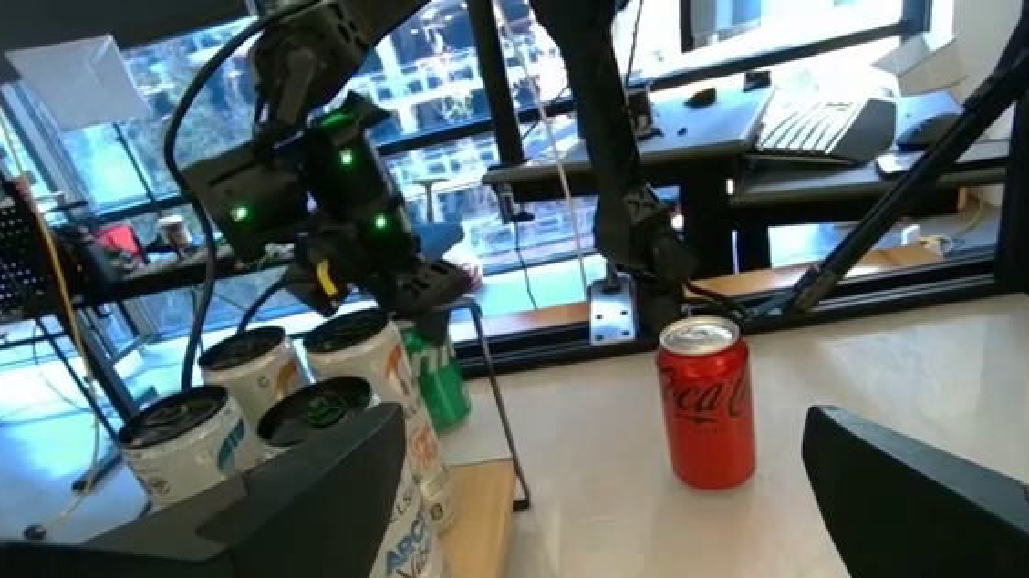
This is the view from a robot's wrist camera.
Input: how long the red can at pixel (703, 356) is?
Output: Around 13.0 centimetres.
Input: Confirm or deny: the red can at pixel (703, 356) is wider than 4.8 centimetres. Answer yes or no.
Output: Yes.
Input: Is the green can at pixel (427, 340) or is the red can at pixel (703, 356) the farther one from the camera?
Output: The green can.
